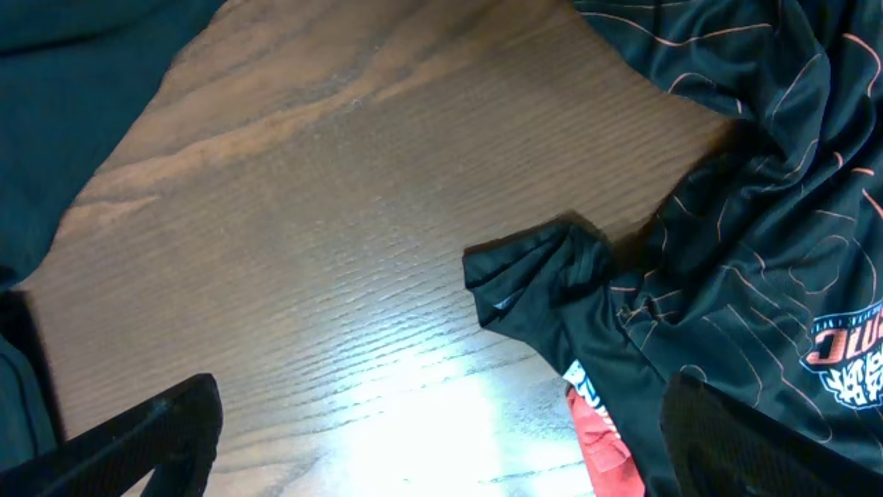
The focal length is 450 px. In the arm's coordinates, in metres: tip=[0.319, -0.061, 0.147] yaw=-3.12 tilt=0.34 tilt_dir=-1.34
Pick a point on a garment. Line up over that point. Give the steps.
Garment: pixel (747, 305)
Going straight down, the gripper lands at: (459, 282)
Offset right in the image ≈ 0.139 m
Offset up in the image ≈ -0.004 m
Image right, in the arm's axes = (cos(yaw), sin(yaw)) = (cos(-3.12), sin(-3.12)) = (-1.000, -0.022)
Image up, in the arm's axes = (-sin(yaw), cos(yaw)) = (0.022, -1.000)
Move = offset right × image right + offset up × image up = 0.139 × (-1.000, -0.022) + (-0.004) × (0.022, -1.000) = (-0.139, 0.001) m
New position = tip + move = (0.319, -0.061) + (-0.139, 0.001) = (0.180, -0.060) m
Distance to move = √((-0.139)² + 0.001²) = 0.139 m
Lined up already (within 0.02 m)? 0.139 ≥ 0.02, so no
